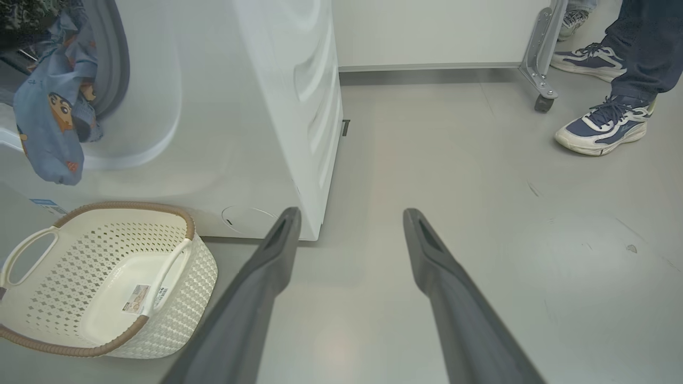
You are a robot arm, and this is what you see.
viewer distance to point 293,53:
0.34 m
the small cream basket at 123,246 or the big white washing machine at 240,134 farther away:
The small cream basket
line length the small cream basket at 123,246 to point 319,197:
0.42 m
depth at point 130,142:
0.36 m
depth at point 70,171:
0.31 m
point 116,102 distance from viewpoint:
0.31 m
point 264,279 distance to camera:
0.07 m
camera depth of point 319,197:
0.51 m
